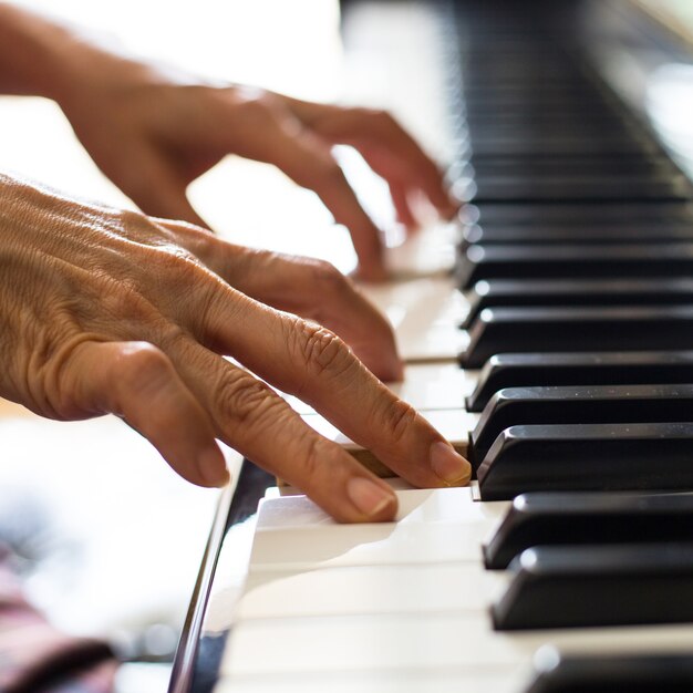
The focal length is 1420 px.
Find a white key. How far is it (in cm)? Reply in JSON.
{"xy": [373, 542], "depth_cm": 27.9}
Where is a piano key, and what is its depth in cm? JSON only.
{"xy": [368, 590], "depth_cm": 26.5}
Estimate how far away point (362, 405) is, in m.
0.30
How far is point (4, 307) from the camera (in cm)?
30.4
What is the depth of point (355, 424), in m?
0.30
